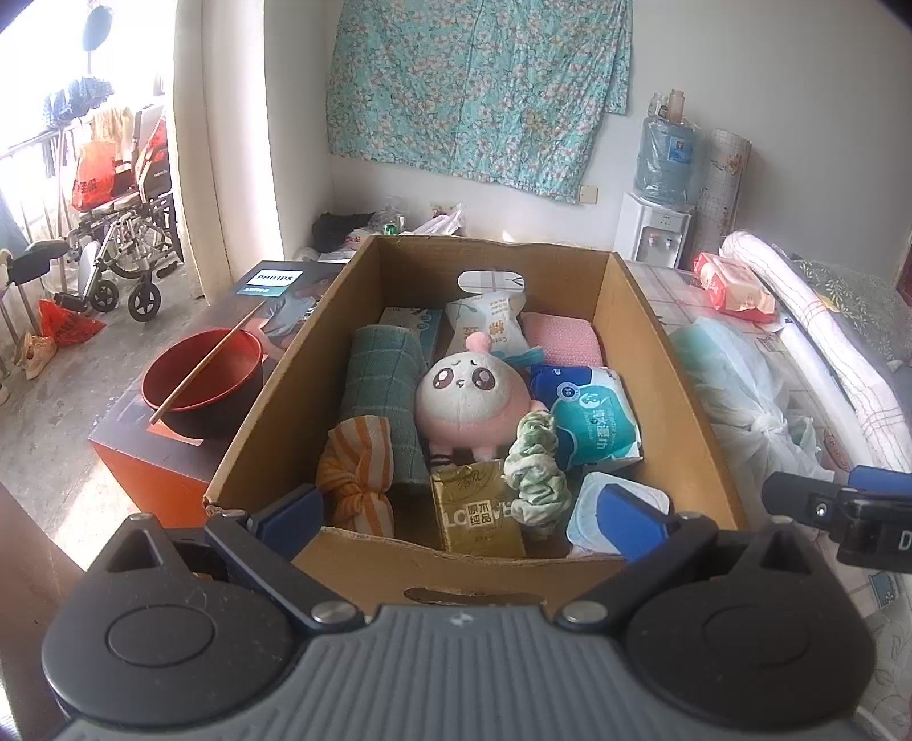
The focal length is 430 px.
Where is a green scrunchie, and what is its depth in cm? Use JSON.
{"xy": [536, 462], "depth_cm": 26.8}
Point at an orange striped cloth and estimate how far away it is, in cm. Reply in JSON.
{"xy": [359, 468], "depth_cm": 28.2}
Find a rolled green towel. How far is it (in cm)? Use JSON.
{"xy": [382, 388], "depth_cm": 34.1}
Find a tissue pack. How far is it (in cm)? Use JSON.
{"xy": [473, 513], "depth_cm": 27.9}
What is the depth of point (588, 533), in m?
0.244
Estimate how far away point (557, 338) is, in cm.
45.7
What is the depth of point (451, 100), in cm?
157.1
